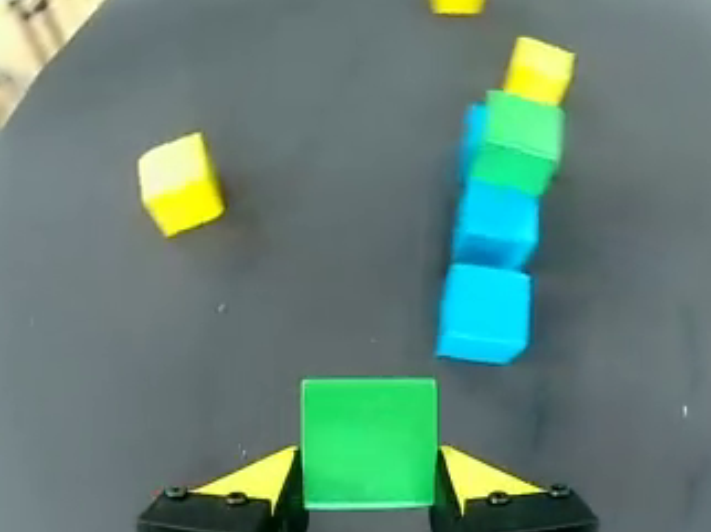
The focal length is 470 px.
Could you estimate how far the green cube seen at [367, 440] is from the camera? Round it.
10 cm
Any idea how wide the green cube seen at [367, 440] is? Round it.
3 cm
